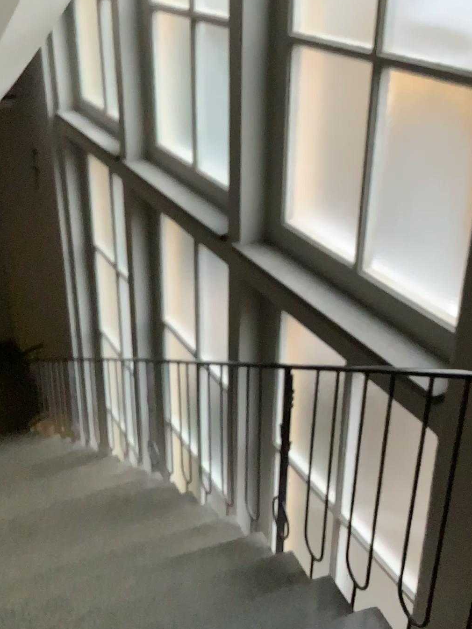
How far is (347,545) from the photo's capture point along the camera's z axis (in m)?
2.45

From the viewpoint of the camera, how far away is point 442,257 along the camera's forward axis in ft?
8.65

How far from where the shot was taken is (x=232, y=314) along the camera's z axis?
402 centimetres

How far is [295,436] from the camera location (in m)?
2.93

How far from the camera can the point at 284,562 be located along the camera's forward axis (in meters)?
3.02

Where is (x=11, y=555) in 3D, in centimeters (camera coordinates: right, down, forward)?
(-107, 114, 361)

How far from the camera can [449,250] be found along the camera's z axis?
259cm

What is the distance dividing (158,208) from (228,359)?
1.31 metres

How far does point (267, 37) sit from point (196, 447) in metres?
2.15

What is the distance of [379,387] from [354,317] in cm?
66

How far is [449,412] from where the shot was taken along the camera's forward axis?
235 centimetres

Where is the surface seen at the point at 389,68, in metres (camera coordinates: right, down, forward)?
(0.55, -0.88, 2.66)

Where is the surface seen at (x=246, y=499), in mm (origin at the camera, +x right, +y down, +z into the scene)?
(47, 855, 3489)

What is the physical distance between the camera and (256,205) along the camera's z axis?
358 centimetres

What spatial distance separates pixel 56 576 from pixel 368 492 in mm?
1550

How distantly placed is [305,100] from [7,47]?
222cm

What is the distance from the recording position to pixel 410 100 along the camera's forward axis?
8.54ft

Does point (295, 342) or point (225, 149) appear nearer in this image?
point (295, 342)

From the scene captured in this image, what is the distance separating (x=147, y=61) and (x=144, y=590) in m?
3.26
